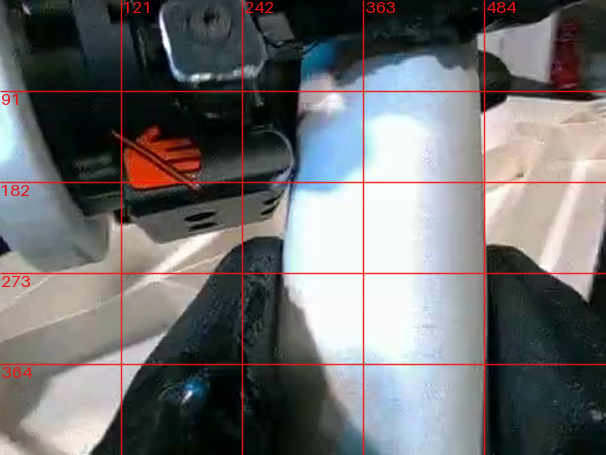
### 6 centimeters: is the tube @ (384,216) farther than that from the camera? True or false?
True.

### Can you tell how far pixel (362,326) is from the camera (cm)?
8.2

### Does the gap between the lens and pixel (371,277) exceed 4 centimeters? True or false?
True.

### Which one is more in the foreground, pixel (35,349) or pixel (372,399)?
pixel (372,399)

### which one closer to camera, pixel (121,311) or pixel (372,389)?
pixel (372,389)

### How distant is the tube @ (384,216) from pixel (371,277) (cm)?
1.1

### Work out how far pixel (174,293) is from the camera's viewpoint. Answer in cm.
29.9

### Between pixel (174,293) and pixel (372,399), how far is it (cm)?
23.5

